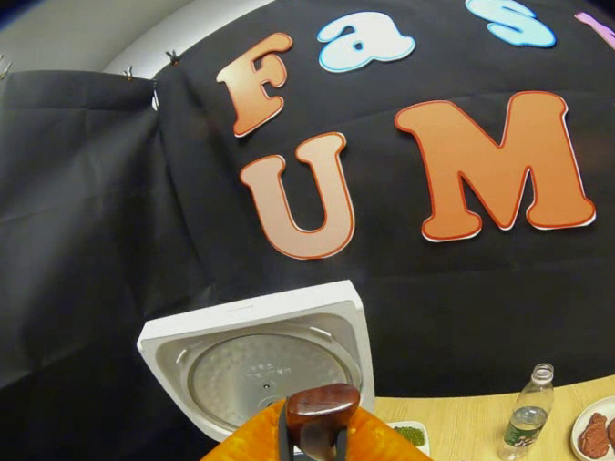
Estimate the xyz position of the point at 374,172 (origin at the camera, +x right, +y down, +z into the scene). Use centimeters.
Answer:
(13.9, -13.9, 58.7)

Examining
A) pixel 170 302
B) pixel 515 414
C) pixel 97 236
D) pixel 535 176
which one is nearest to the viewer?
pixel 515 414

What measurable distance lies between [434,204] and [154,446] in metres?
0.990

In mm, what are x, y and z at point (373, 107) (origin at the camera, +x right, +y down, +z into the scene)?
(136, -304, 562)

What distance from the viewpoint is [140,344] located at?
213 mm

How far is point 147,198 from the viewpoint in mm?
792

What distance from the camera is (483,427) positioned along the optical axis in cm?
34.4

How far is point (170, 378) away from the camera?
223mm

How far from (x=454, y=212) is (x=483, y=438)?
0.492 m

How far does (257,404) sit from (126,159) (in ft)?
2.818

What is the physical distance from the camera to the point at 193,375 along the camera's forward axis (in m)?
0.236

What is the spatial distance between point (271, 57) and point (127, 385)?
1.055 m

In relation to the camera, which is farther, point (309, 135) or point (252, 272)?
point (252, 272)

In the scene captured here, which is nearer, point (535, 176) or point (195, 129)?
point (535, 176)

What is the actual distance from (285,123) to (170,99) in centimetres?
52.0

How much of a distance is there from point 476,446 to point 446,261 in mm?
417

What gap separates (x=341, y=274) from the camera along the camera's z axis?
660 millimetres

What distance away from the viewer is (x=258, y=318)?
22.0cm

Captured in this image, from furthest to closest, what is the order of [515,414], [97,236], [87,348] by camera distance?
[97,236] → [87,348] → [515,414]

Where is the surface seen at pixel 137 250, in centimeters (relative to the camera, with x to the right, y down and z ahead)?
(-47.6, 4.9, 71.4)

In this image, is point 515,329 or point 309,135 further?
point 309,135

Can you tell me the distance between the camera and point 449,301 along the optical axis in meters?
0.542

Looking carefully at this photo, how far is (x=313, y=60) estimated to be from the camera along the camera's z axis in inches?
23.84
